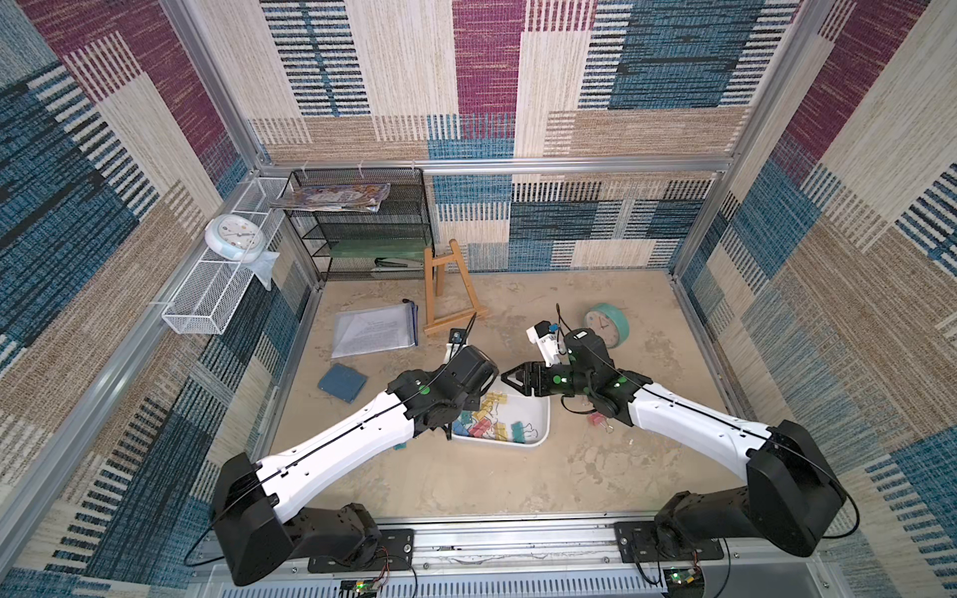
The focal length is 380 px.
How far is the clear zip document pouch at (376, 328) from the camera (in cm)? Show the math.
Actual size: about 24.3 cm
Edge pixels: (334, 335), (417, 322)
Apparent size = sqrt((417 - 334)^2 + (335 - 322)^2) = 84 px
Distance from the camera = focal length * actual size / apparent size = 380 * 24.3 / 84 = 109.9 cm
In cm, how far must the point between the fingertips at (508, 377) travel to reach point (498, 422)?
16.6
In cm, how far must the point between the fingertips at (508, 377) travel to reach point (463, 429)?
18.7
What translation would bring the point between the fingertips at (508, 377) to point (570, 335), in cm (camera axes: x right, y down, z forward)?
10.4, -10.0, -12.5
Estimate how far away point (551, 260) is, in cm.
123.7
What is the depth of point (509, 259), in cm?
122.5
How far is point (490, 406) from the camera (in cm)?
93.6
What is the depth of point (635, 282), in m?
1.217
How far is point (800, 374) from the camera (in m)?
0.797
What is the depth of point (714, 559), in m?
0.730
